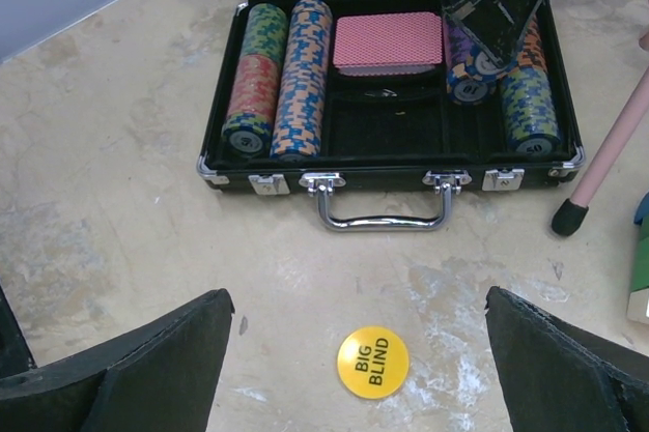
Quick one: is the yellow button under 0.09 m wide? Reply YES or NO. YES.
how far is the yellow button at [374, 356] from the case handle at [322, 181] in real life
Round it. My estimate is 0.14 m.
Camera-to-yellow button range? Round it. That's 0.31 m.
